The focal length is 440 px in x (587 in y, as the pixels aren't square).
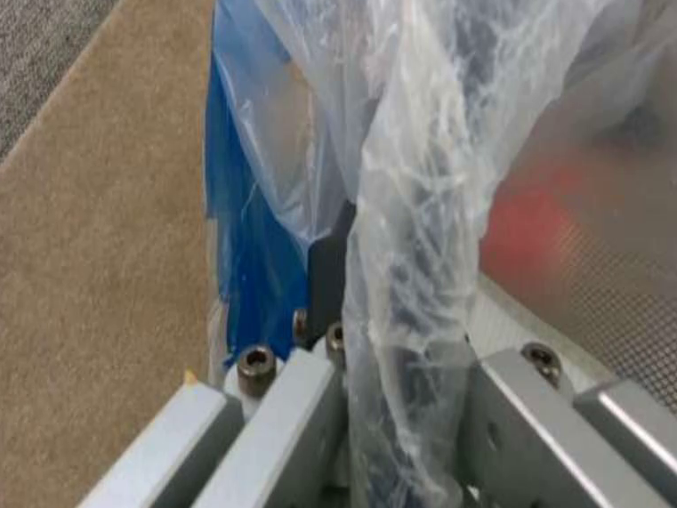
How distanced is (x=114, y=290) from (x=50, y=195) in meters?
0.099

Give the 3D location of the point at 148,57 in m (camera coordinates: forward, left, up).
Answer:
(0.476, 0.216, 0.167)

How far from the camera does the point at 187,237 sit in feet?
1.454

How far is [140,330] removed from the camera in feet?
1.352

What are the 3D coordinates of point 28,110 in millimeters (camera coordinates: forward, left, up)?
(433, 323, 112)

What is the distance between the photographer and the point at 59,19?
462 millimetres

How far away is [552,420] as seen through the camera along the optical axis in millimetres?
77

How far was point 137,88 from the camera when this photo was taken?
1.524ft

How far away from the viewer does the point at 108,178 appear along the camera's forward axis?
43.5 centimetres

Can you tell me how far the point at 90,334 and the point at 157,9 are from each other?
28.8 cm

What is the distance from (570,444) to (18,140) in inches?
20.42

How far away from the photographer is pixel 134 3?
1.597 feet

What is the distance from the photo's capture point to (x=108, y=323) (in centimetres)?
40.6

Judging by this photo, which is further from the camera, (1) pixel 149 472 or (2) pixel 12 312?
(2) pixel 12 312

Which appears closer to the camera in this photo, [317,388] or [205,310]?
[317,388]

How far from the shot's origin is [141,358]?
408mm

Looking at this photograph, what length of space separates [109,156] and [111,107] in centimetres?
4.4

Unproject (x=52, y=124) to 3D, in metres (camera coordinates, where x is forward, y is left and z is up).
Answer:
(0.432, 0.297, 0.100)

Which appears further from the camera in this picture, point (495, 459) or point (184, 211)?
point (184, 211)

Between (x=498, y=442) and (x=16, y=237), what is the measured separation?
0.464 meters

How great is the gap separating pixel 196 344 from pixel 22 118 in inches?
9.99
